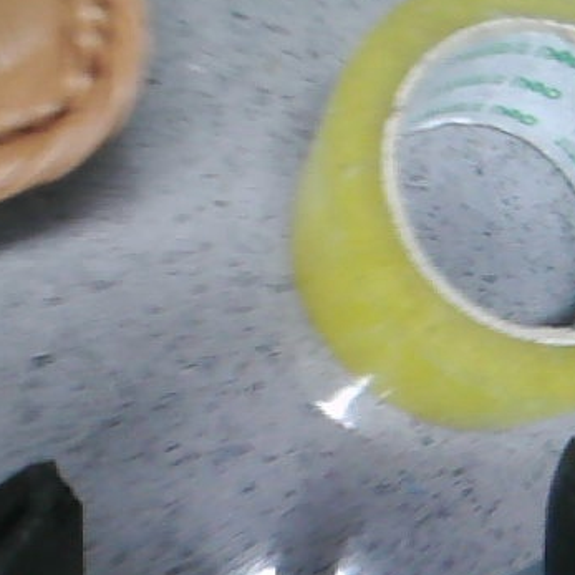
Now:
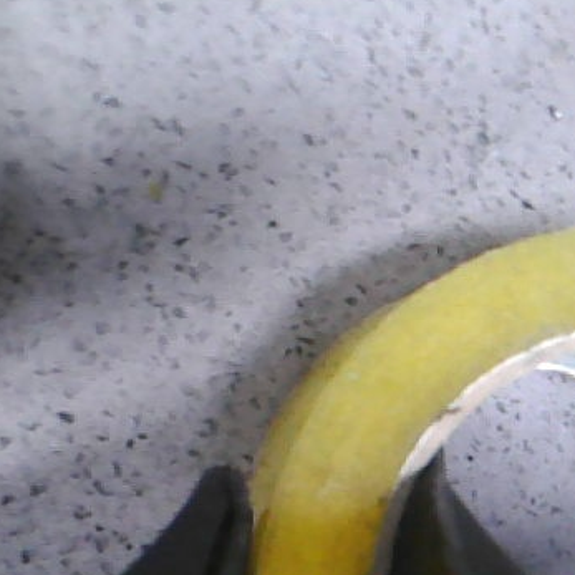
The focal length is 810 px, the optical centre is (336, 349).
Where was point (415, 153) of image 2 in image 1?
hidden
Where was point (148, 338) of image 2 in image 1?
[262, 146]
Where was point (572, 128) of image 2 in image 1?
hidden
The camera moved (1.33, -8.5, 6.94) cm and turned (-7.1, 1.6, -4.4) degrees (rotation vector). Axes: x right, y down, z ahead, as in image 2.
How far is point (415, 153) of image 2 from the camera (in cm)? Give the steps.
Same point in image 1: hidden, so can't triangulate
Depth by eye ≈ 16.6 cm
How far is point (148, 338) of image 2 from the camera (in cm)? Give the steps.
Same point in image 1: (262, 146)
Lens distortion: small
Corrected for the turn = (262, 146) rotated by (7.1, -1.6, 4.4) degrees = (256, 28)
Parallax in y = 28 - 338 = -310 px
Pixels from centre = 28 - 349 = -321 px
Depth = (focal length × move down - pixels from centre × move ahead) / parallax = (810 × (-8.5) - (-321) × 6.94) / (-310) = (-6885 - (-2227.74)) / (-310) = -4657.26 / (-310) = 15.0 cm
